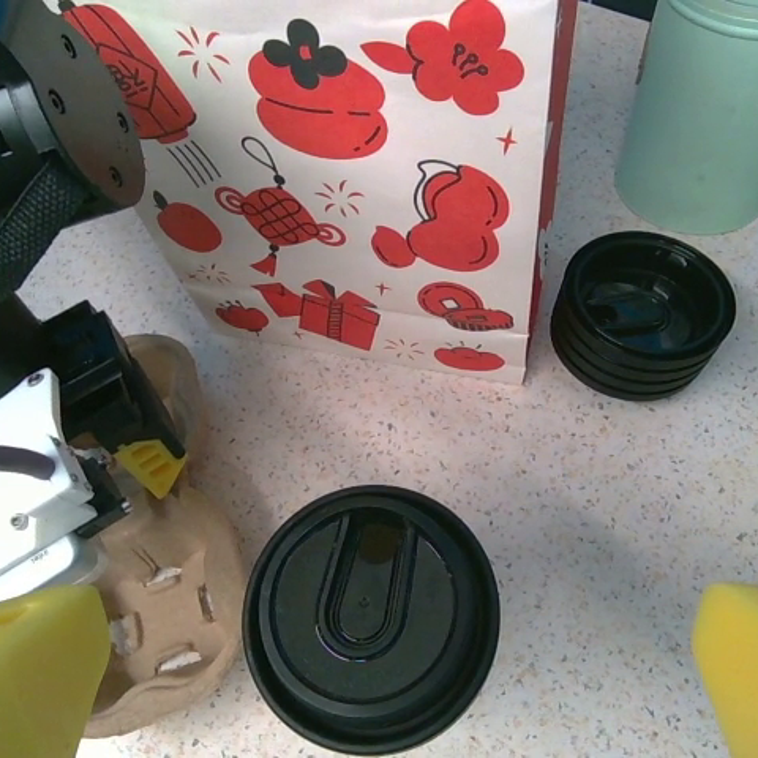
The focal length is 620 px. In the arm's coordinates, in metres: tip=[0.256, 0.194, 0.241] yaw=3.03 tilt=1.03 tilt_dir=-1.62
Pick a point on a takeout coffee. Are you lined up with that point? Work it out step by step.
Takeout coffee: at (371, 616)
Spot straight below the gripper: (435, 696)
Gap right in the image ≈ -0.020 m
Gap up in the image ≈ 0.024 m
Image right, in the arm's axes = (cos(yaw), sin(yaw)) = (cos(3.03), sin(3.03)) = (-0.994, 0.111)
Image up, in the arm's axes = (-sin(yaw), cos(yaw)) = (-0.111, -0.994)
Move = gap right · image right + gap up · image up = -0.020 · (-0.994, 0.111) + 0.024 · (-0.111, -0.994) = (0.017, -0.026) m
Target = tip + move = (0.256, 0.194) + (0.017, -0.026) = (0.273, 0.168) m
Distance to move = √(0.017² + (-0.026)²) = 0.031 m
Lined up (within 0.02 m)? 0.031 ≥ 0.02, so no
